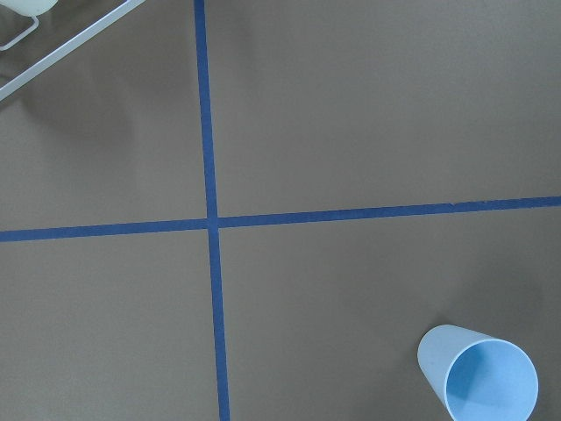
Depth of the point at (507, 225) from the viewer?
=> 0.402 m
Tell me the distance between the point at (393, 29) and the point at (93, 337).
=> 0.413 m
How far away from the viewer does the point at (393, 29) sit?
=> 0.397 m
